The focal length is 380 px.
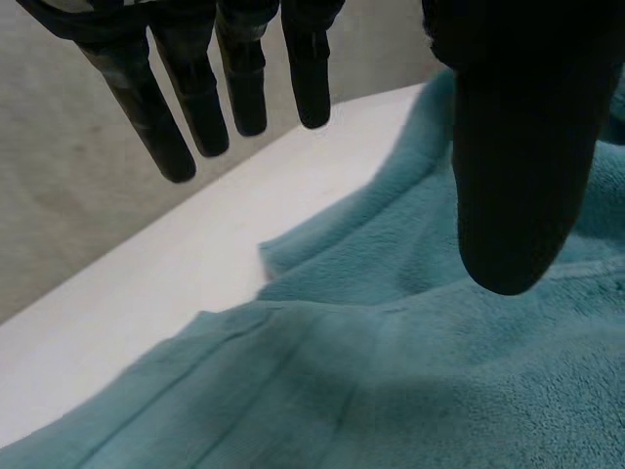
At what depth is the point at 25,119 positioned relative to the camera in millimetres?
517

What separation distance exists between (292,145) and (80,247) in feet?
1.355

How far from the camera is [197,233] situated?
1.782ft

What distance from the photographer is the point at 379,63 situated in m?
1.110

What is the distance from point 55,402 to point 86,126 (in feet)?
1.346

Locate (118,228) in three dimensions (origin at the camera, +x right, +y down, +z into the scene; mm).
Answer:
(-313, -15, 612)

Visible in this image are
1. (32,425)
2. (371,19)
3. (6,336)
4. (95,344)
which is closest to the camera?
(32,425)

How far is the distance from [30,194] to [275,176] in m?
0.352

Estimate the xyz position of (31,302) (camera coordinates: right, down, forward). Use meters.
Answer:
(-0.395, 0.091, 0.533)

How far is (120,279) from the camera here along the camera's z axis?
498mm

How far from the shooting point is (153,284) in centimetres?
45.2

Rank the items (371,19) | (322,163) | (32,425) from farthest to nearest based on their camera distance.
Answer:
(371,19) > (322,163) > (32,425)

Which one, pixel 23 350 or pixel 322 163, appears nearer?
pixel 23 350

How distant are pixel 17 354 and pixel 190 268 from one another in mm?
213

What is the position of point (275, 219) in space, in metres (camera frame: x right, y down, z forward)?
(-0.048, -0.024, 0.494)

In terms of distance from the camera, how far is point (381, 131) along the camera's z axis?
0.643m

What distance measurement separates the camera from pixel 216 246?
48.5 centimetres

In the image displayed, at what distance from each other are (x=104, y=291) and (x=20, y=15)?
0.386 meters

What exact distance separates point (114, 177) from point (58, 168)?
7.7cm

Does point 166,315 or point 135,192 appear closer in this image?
point 166,315

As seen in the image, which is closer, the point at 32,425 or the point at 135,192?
the point at 32,425

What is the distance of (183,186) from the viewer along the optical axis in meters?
0.685

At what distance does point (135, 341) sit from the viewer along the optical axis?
362 mm
